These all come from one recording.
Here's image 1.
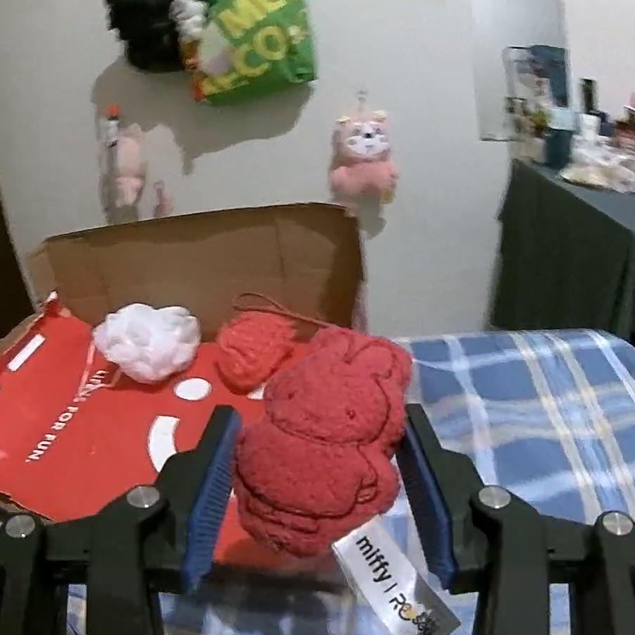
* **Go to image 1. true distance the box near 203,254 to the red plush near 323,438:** 329 mm.
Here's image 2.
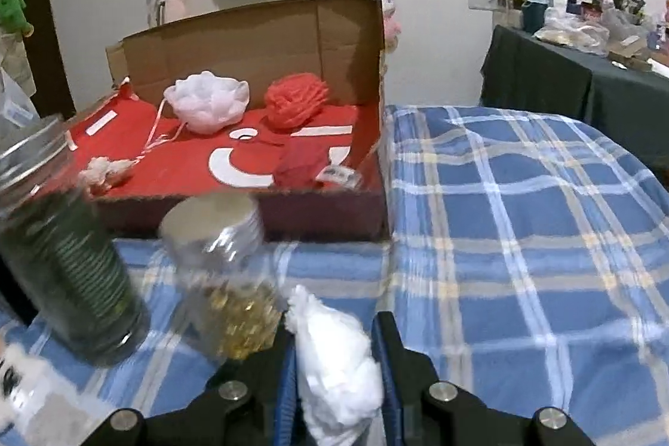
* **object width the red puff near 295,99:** 82 mm.
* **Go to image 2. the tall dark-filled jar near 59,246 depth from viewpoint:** 126 mm.
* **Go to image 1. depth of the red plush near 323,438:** 101 mm.
